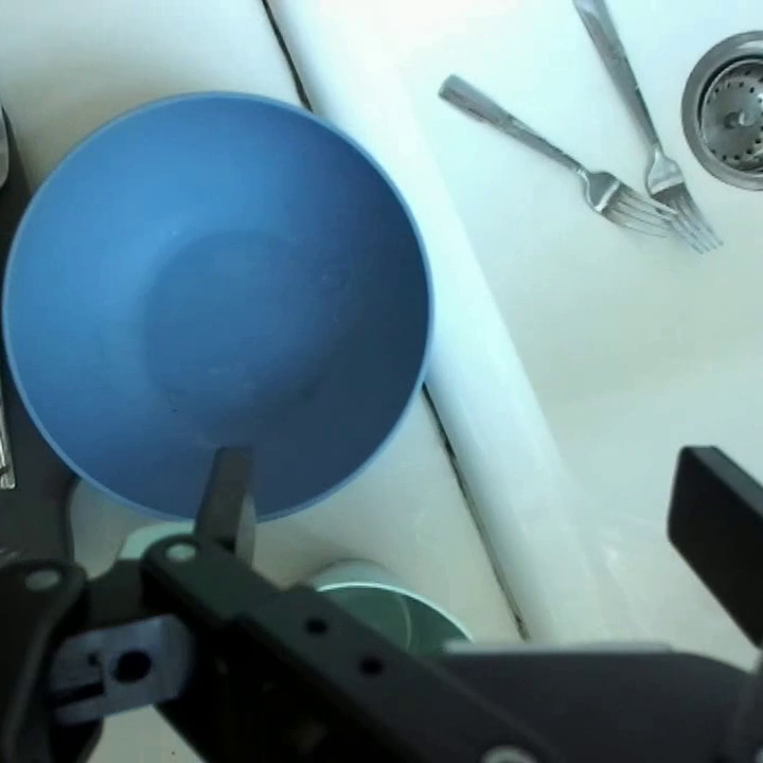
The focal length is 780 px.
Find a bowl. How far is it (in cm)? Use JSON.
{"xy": [217, 306], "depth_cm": 36.9}
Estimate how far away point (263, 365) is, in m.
0.370
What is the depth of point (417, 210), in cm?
35.3
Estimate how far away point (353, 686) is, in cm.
8.2
